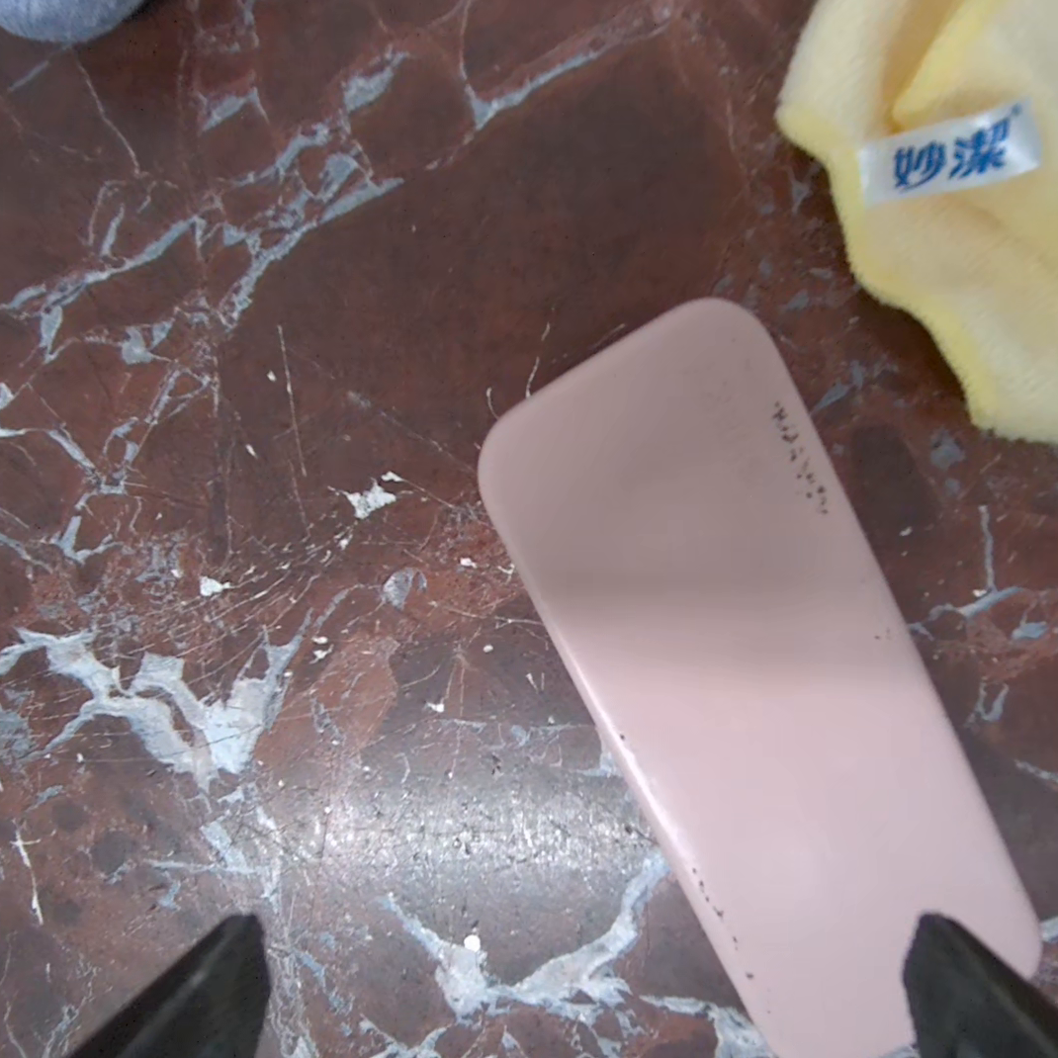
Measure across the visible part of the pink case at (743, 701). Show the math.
Real size ~ 6.8 cm
Edges: (619, 764), (903, 621)
Size in the image = sqrt((903 - 619)**2 + (764 - 621)**2) = 318 px
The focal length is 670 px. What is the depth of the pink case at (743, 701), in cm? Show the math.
Depth = focal length * real size / size in the image = 670 * 6.8 / 318 = 14.3 cm
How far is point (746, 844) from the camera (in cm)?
15.0
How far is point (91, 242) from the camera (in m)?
0.17
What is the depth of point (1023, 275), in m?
0.14
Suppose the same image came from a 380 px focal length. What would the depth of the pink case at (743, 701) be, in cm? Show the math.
Depth = focal length * real size / size in the image = 380 * 6.8 / 318 = 8.1 cm
